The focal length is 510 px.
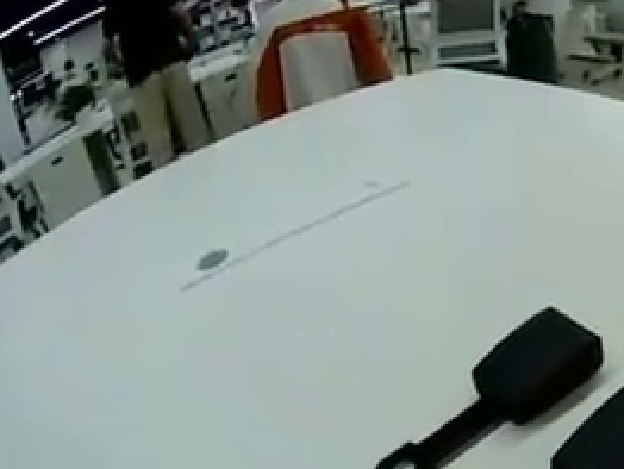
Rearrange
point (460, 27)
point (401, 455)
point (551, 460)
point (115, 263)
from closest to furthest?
point (551, 460)
point (401, 455)
point (115, 263)
point (460, 27)

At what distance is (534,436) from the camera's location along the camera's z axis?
24.6 centimetres

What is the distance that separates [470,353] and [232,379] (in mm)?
179

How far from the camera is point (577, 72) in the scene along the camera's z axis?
3165mm

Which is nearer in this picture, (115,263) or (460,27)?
(115,263)

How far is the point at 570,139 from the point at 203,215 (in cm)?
50.3

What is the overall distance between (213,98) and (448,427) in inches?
113.13

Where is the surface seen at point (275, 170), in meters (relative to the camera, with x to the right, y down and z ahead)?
(-0.059, -0.095, 0.756)

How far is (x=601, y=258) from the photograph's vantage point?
0.366 m

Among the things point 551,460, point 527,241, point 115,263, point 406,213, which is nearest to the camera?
point 551,460

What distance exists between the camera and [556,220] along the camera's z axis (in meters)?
0.435

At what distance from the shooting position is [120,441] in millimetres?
348

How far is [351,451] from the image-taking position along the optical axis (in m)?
0.282

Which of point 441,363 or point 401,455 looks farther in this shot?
point 441,363

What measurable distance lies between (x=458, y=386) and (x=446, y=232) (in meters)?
0.198

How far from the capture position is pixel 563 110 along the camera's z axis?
71.1 cm

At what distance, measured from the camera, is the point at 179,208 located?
0.748m

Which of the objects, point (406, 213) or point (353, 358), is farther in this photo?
point (406, 213)

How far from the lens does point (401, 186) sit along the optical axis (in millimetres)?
583

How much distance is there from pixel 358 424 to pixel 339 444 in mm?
18

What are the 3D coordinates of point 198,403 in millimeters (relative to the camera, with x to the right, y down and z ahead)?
(-91, 118, 359)

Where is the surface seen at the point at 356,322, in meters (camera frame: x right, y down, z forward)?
(0.034, 0.068, 0.388)

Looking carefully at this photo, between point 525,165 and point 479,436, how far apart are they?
39.3 centimetres
